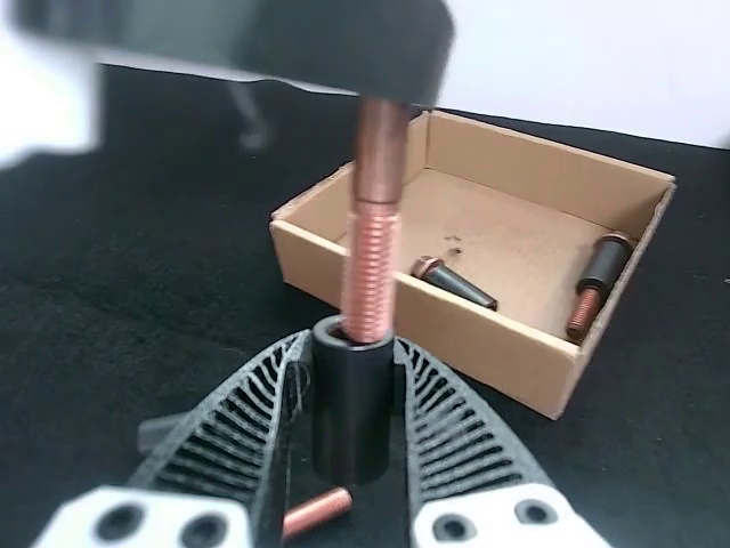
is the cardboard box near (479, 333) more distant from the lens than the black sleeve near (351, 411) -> yes
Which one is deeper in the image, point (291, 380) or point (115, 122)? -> point (115, 122)
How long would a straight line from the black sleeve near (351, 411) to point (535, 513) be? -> about 4.9 cm
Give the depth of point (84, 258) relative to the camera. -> about 32.8 cm
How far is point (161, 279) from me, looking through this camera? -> about 30.9 cm
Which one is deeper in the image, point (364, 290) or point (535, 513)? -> point (364, 290)
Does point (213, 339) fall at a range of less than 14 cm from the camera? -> no
